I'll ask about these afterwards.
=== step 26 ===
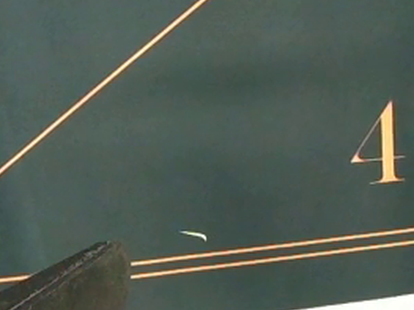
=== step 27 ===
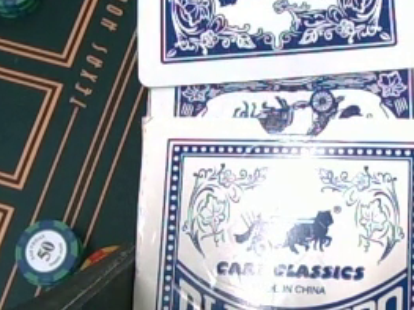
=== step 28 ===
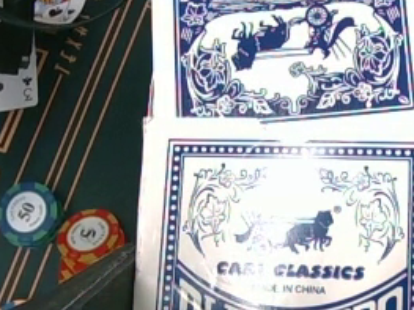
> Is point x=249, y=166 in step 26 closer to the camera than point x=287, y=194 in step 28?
no
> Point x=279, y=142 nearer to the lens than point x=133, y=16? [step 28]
yes
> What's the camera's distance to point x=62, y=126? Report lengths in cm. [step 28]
45.3 cm
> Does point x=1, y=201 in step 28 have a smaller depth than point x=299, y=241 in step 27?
no
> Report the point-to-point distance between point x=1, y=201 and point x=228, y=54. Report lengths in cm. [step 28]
31.8 cm
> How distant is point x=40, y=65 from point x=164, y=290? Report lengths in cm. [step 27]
36.6 cm
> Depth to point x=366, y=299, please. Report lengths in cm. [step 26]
34.1 cm
